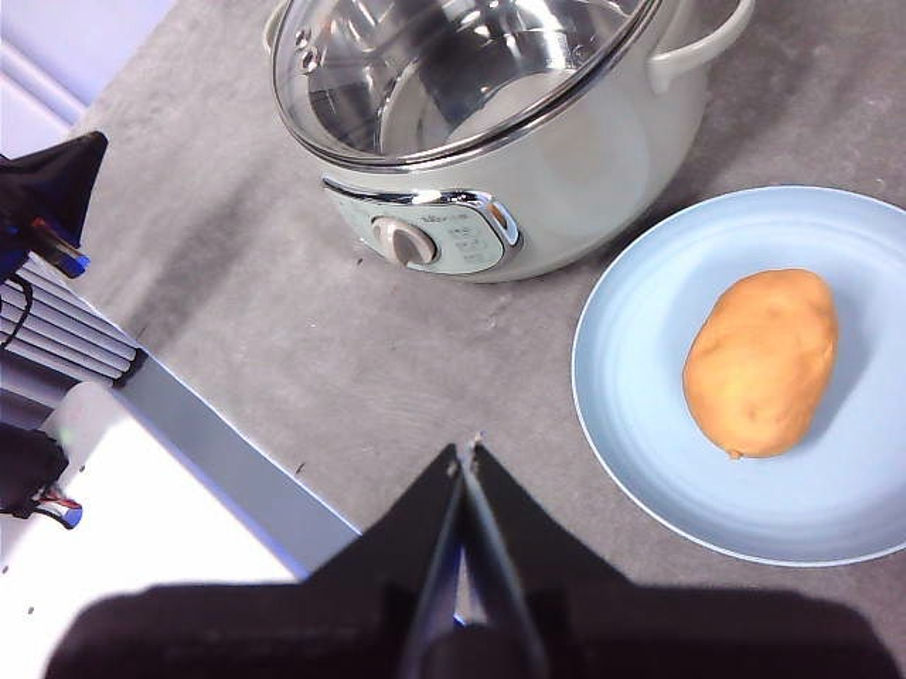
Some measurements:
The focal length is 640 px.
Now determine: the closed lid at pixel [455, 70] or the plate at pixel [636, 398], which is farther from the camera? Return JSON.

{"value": "closed lid"}

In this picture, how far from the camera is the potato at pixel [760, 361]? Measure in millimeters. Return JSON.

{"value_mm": 287}

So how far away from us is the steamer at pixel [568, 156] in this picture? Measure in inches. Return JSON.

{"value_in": 12.4}

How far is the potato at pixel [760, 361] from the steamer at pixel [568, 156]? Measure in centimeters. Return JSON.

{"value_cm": 13.3}

